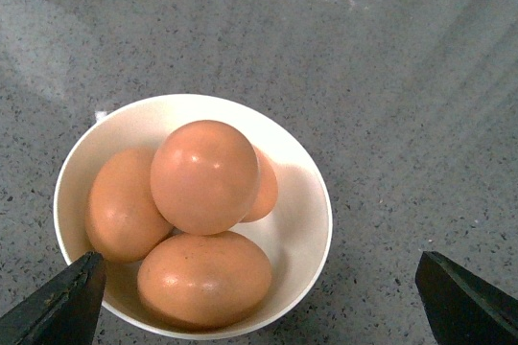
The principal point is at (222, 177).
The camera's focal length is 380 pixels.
Query: Tell me where the egg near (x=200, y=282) is, measured from the fingertips: x, y, z in inches, camera axes x right, y down, z forward.
Result: (-0.7, 0.7, 1.6)
